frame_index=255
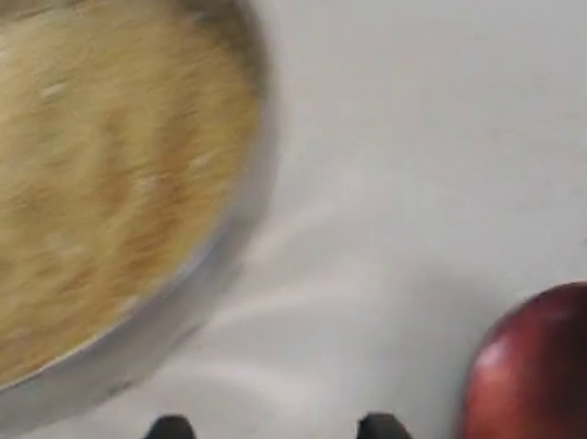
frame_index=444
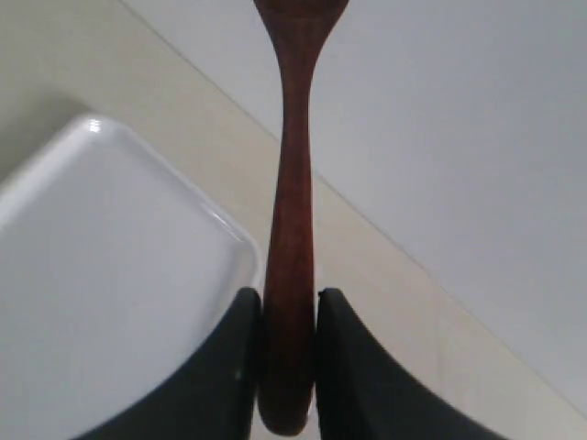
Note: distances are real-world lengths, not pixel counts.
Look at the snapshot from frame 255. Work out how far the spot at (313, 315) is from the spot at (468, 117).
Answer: I'd say 8.1 centimetres.
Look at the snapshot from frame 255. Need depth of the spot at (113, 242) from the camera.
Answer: 20.9 centimetres, roughly.
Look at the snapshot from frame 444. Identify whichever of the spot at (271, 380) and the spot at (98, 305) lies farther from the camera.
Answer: The spot at (98, 305) is more distant.
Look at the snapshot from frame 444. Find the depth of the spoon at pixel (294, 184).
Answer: About 11.3 centimetres from the camera.
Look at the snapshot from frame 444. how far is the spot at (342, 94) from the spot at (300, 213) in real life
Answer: Looks like 38.3 centimetres.
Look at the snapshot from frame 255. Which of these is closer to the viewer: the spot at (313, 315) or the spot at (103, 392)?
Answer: Looks like the spot at (103, 392).
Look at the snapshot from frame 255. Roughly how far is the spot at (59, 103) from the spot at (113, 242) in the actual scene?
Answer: 5.3 centimetres
